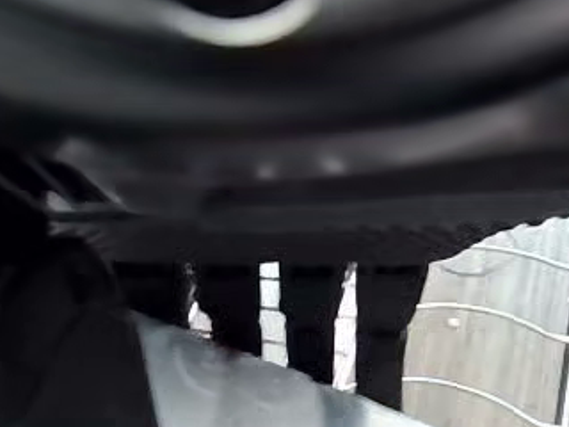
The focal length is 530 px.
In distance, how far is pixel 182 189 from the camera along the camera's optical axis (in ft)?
0.18

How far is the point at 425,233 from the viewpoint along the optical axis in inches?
3.06

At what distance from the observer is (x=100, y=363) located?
0.184 feet

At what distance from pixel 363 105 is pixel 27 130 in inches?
1.13

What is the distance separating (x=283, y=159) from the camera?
0.05 m

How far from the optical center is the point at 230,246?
80 millimetres

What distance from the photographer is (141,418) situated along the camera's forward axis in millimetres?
61

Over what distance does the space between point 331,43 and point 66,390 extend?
41mm

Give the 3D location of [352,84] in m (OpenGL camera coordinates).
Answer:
(0.006, 0.010, -0.046)

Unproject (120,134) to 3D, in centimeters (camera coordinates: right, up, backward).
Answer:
(-1.4, 0.6, -4.7)

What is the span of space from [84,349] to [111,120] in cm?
2.4

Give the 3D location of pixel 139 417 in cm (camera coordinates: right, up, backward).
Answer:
(-1.7, -2.4, -6.0)

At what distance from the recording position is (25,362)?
51 mm

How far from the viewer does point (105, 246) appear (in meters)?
0.07

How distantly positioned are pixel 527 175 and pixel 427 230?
0.067 ft

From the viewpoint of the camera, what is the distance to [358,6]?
4.7cm
